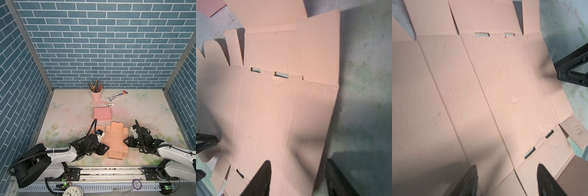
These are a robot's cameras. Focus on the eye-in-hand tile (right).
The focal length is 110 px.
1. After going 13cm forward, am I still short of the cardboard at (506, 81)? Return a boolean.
False
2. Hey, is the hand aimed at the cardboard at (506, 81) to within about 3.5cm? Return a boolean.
False
